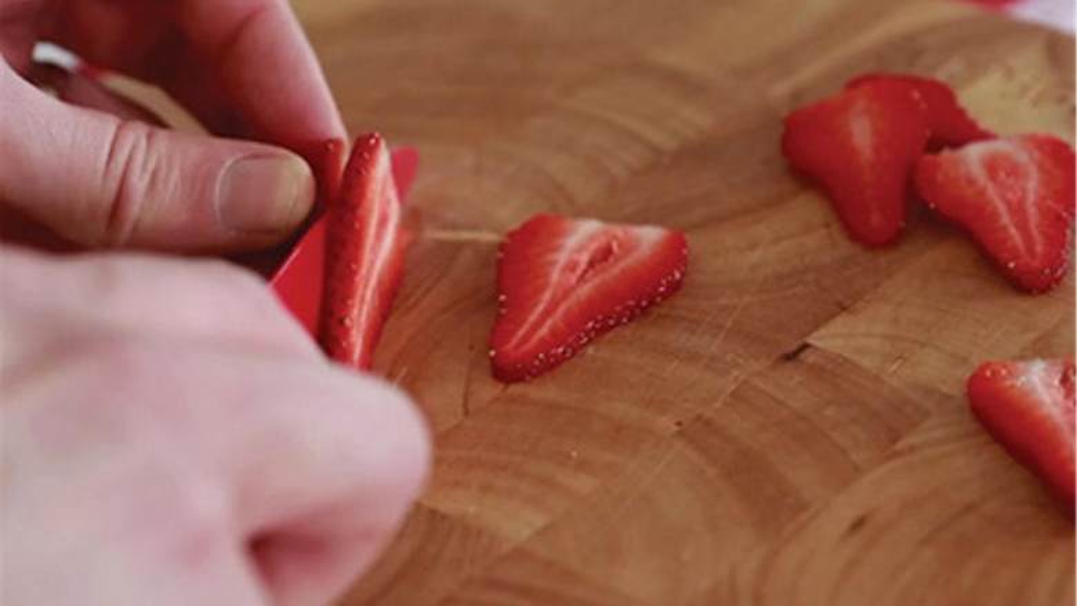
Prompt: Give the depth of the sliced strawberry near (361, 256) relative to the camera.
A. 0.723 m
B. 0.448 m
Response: B

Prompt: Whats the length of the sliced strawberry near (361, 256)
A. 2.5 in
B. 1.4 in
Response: B

